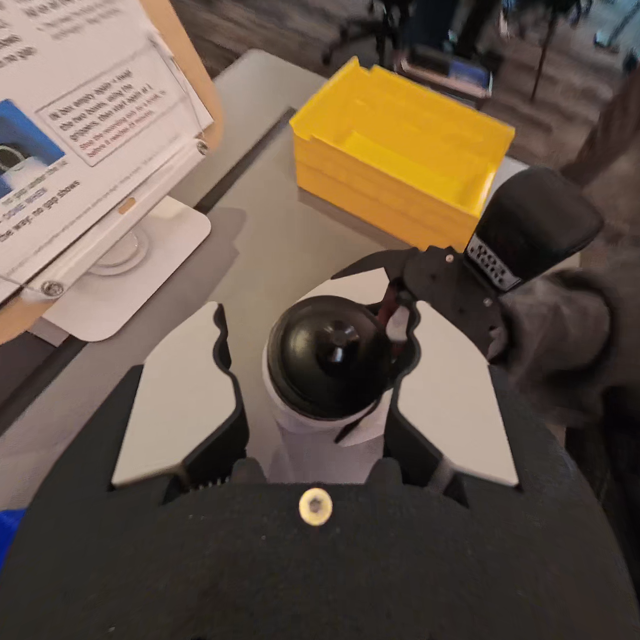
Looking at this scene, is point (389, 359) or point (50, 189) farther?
point (50, 189)

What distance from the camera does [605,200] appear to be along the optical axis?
5.332ft

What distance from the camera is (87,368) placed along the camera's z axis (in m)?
0.305

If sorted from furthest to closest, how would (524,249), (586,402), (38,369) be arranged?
(586,402) > (38,369) > (524,249)

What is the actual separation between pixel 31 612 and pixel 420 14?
2208 mm

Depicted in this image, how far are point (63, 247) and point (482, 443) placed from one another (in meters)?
0.294

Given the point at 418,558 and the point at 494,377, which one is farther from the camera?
the point at 494,377

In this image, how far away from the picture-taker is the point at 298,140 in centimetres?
36.7

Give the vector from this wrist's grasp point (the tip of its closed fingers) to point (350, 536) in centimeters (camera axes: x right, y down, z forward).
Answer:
(0.6, 4.6, -9.8)

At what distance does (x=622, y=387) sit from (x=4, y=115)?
0.627 m

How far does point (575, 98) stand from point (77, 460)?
327.8 centimetres

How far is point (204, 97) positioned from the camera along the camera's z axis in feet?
0.942

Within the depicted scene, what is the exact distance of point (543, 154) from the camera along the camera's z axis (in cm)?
170.8

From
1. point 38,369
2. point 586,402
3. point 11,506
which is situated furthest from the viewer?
point 586,402

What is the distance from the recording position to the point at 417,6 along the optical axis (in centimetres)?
137.4

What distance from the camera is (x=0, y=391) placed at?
285mm

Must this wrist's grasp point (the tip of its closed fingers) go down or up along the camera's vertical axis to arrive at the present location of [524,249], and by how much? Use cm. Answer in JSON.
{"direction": "up", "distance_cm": 2.5}

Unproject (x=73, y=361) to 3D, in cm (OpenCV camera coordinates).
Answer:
(-28.0, 4.7, 30.6)

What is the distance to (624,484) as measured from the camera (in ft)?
1.014

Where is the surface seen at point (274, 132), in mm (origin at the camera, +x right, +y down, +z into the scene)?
(-83, -346, 495)

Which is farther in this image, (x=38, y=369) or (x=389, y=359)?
(x=38, y=369)

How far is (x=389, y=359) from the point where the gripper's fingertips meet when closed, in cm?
4.9

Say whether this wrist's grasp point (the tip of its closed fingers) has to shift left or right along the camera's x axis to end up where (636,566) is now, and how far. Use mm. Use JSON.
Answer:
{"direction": "right", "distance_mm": 329}

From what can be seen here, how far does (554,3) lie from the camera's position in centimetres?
130.9

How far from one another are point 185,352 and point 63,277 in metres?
0.191

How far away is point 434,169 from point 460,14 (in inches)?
117.90

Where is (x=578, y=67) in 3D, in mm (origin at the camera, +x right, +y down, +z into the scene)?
(2140, -2085, 2220)
